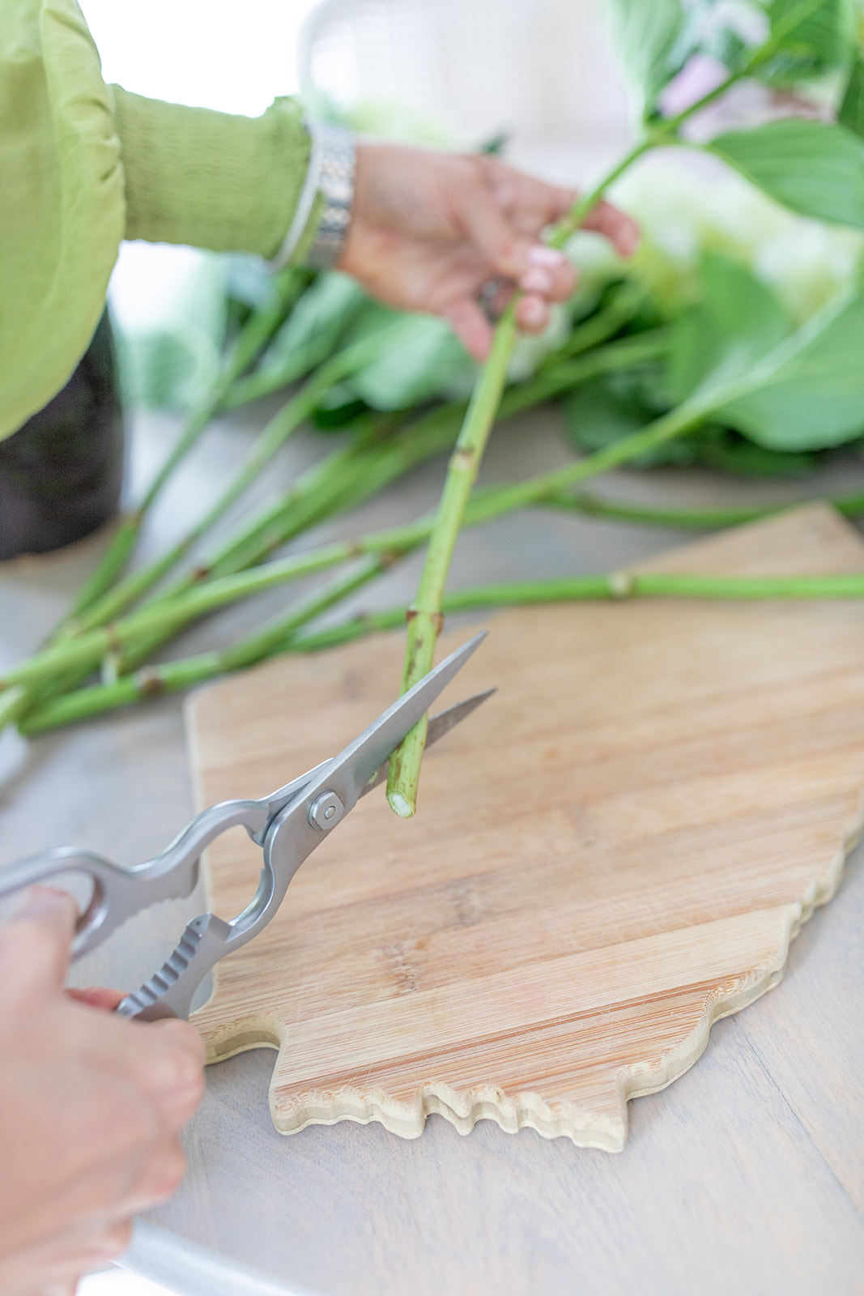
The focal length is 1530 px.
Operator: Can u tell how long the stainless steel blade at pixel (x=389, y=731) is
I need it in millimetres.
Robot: 85
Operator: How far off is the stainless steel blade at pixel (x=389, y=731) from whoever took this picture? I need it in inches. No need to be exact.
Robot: 21
